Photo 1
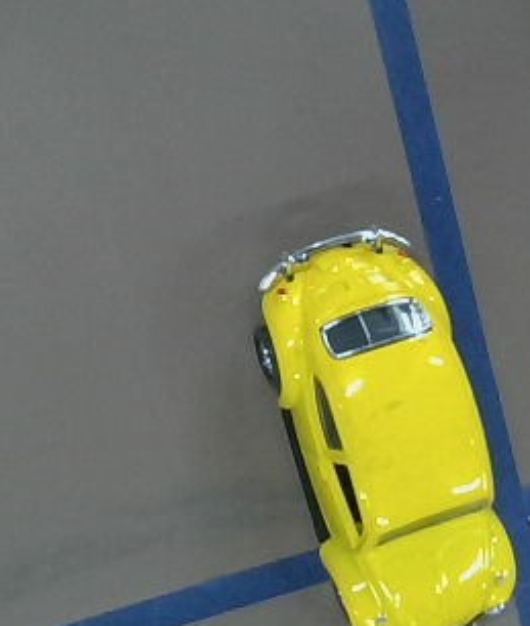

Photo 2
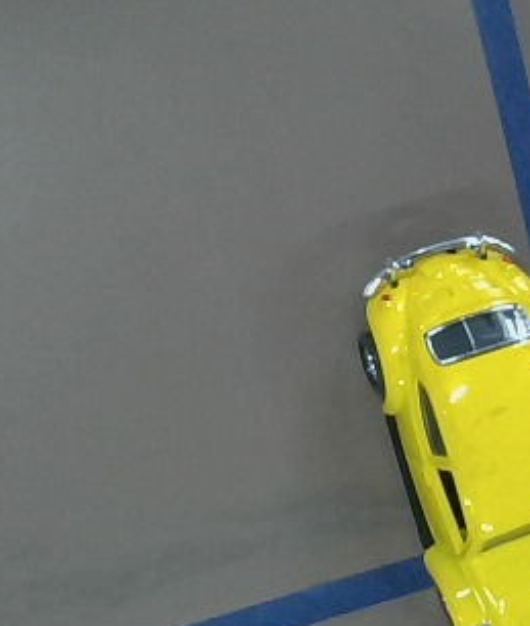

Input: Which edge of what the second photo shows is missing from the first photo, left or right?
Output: Left
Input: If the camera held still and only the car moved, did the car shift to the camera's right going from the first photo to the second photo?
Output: Yes
